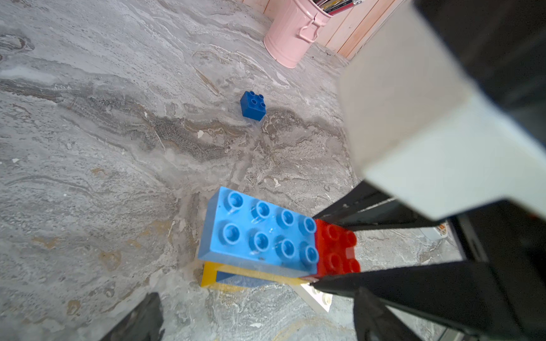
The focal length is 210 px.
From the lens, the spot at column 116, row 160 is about 0.188 metres away.
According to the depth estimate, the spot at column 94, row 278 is 0.142 metres from the camera.
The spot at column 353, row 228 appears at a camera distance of 0.140 metres.
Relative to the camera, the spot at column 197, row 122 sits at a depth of 0.261 metres.
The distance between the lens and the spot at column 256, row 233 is 0.099 metres.
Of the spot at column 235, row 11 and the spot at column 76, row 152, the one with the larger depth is the spot at column 235, row 11.
